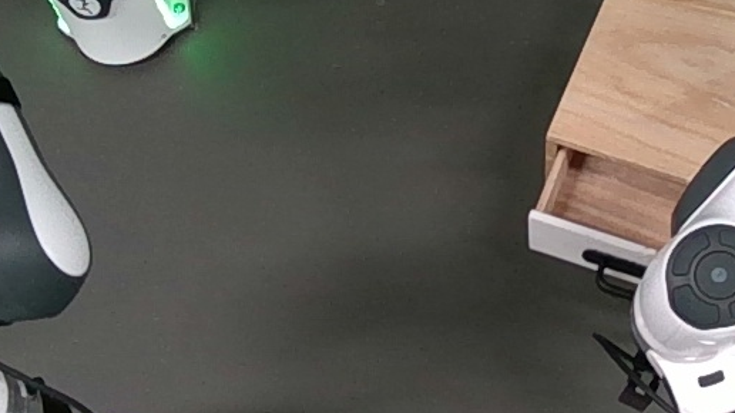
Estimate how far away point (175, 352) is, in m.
1.116
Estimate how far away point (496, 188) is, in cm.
118.0
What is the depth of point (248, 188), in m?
1.193
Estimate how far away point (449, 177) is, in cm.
119.0
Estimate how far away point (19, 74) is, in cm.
127.2
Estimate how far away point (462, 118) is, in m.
1.209
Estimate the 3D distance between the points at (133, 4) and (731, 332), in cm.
94.7
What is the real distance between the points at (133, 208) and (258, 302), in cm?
21.5
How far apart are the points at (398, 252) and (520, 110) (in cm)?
24.9
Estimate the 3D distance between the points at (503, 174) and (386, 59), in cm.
23.4
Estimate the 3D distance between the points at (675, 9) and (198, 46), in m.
0.656
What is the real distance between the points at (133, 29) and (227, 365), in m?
0.477
